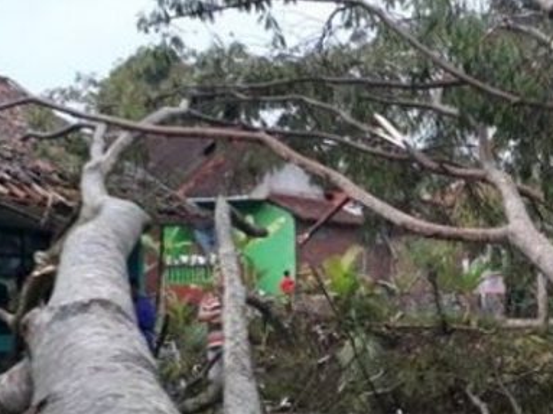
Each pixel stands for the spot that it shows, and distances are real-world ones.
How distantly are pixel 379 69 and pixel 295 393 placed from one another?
2.87m

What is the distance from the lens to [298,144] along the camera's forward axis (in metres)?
9.41

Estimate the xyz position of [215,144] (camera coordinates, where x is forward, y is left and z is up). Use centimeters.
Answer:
(1163, 54, 56)

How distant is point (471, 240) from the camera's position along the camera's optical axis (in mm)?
6056

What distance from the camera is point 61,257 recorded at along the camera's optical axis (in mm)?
2877

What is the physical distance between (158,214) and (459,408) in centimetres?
331

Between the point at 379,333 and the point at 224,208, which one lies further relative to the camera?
the point at 379,333

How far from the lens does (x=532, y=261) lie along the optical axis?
210 inches

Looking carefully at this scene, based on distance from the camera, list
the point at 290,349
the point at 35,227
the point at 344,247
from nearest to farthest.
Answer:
the point at 290,349
the point at 35,227
the point at 344,247

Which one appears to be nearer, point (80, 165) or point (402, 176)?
point (402, 176)

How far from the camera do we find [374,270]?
74.1 ft

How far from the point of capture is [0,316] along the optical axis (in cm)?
474

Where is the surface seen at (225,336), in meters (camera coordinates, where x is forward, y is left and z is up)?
(5.32, 0.21, -0.54)

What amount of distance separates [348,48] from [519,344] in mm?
4055

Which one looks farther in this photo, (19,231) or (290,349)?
(19,231)

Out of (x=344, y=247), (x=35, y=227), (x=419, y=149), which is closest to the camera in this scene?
(x=419, y=149)

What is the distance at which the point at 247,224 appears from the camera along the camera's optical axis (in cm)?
768

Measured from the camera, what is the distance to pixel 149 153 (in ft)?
44.5

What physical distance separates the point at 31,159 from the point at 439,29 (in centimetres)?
535

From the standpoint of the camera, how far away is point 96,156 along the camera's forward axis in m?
7.24

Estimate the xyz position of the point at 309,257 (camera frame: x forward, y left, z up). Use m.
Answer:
(23.16, -0.61, -0.92)

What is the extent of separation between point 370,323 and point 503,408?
1.89 m

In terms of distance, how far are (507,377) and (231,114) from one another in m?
3.67
